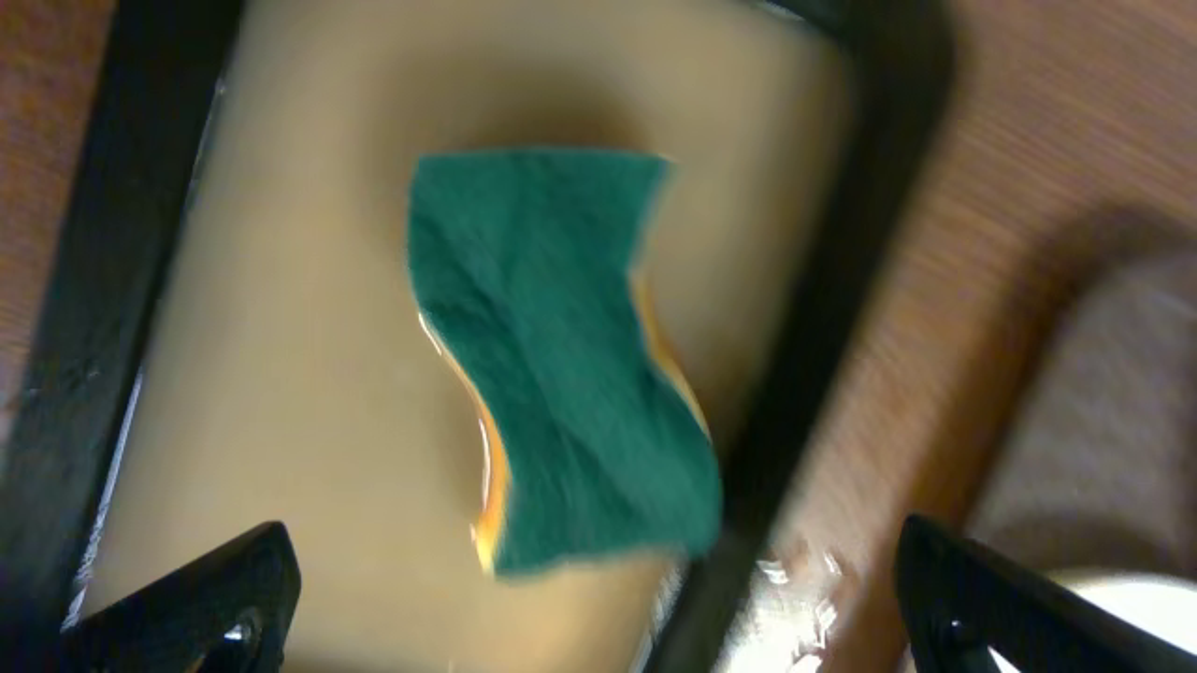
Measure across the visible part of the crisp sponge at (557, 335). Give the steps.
Real size ≈ 11.3 cm
Edge pixels: (525, 149), (596, 556)
Size in pixels = sqrt((596 - 525)^2 + (556 - 149)^2) = 413 px
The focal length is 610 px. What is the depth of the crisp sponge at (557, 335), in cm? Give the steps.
Distance = focal length * real size / size in pixels = 610 * 11.3 / 413 = 16.7 cm
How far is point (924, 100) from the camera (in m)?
0.198
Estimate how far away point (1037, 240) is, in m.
0.215
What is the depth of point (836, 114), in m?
0.194
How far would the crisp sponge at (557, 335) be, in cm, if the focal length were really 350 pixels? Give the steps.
Distance = focal length * real size / size in pixels = 350 * 11.3 / 413 = 9.6 cm
